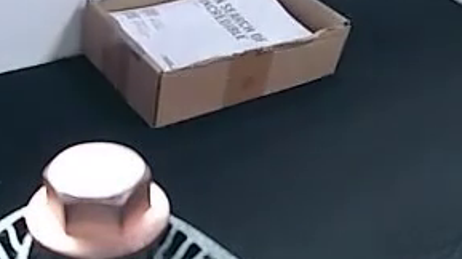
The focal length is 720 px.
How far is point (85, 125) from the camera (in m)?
0.51
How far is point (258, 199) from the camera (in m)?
0.47
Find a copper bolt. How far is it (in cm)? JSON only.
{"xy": [98, 210], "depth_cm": 10.2}
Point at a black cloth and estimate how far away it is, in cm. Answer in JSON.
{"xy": [461, 202], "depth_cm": 50.1}
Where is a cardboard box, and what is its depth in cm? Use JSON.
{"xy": [165, 98], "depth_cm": 49.7}
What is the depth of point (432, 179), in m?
0.52
